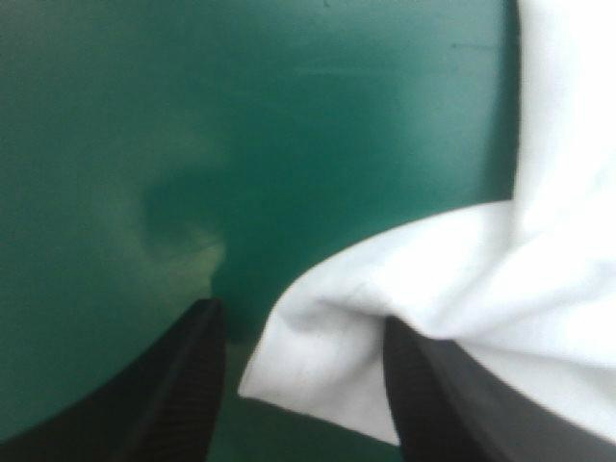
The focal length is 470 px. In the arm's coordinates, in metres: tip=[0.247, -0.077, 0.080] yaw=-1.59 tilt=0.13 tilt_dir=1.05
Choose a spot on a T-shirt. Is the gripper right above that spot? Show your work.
T-shirt: pixel (337, 351)
Going straight down, the gripper lands at: (310, 328)
Error right in the image ≈ 0.007 m
Error up in the image ≈ -0.006 m
Image right, in the arm's axes = (cos(yaw), sin(yaw)) = (cos(-1.59), sin(-1.59)) = (-0.019, -1.000)
Image up, in the arm's axes = (-sin(yaw), cos(yaw)) = (1.000, -0.019)
Move = error right × image right + error up × image up = 0.007 × (-0.019, -1.000) + (-0.006) × (1.000, -0.019) = (-0.006, -0.007) m
New position = tip + move = (0.247, -0.077) + (-0.006, -0.007) = (0.241, -0.084) m
Distance to move = √((-0.006)² + (-0.007)²) = 0.009 m
Lined up (within 0.02 m)? 0.009 < 0.02, so yes
